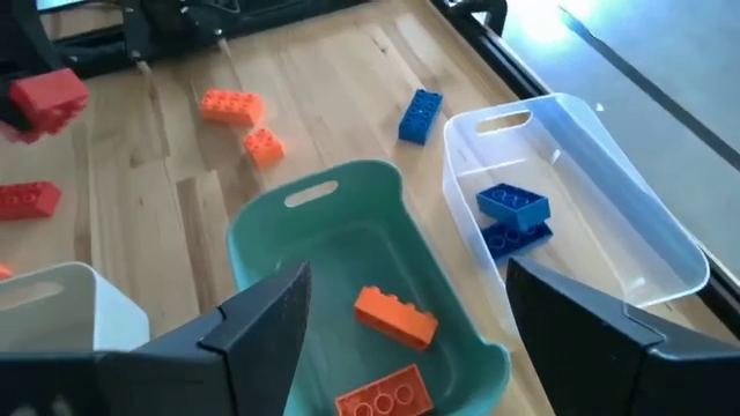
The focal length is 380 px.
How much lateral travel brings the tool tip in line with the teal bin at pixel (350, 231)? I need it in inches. left by 1.4 inches
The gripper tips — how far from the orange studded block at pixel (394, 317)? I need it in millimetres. approximately 196 millimetres
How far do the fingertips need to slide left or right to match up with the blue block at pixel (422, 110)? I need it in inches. right by 1.6 inches
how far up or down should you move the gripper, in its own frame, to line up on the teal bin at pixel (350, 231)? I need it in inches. down by 3.6 inches
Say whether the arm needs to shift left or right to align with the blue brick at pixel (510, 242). right
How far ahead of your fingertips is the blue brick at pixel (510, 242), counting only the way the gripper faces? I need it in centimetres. approximately 20.8 centimetres
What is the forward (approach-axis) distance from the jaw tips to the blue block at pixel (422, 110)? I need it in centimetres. approximately 34.4 centimetres
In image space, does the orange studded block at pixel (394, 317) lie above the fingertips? no
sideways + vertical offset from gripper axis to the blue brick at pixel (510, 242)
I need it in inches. right by 4.3 inches / down by 3.5 inches
